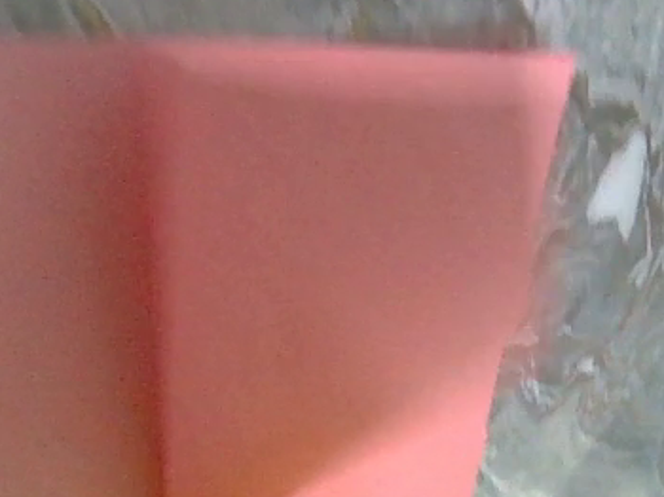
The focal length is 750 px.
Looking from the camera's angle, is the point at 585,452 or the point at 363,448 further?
the point at 585,452

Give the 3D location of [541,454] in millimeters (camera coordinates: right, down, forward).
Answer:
(41, 41, 150)

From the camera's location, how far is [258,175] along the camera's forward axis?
0.070 meters

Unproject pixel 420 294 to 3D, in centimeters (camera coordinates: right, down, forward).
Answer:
(1.1, 0.6, 9.6)

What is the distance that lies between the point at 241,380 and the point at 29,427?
0.023 meters

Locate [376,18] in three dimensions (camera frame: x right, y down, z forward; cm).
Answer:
(0.4, -2.4, 7.8)

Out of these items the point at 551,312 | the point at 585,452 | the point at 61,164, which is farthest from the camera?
the point at 585,452

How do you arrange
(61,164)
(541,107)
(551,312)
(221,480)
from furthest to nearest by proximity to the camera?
1. (551,312)
2. (541,107)
3. (221,480)
4. (61,164)

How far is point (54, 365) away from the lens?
60mm

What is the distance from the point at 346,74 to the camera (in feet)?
0.250

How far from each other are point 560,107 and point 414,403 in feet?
0.156

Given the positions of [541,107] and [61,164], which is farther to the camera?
[541,107]

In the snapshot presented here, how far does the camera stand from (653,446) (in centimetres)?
20.6

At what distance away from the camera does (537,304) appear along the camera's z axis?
12.7 centimetres

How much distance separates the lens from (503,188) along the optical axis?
0.105 m

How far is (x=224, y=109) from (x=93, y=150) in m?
0.013

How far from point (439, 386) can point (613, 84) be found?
0.056 m

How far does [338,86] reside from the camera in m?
0.076

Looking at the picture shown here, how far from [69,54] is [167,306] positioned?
2.4 centimetres

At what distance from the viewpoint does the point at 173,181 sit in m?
0.064

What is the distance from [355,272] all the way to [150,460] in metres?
0.031

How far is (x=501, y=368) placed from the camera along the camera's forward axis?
12.5cm

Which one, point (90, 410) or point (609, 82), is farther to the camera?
point (609, 82)
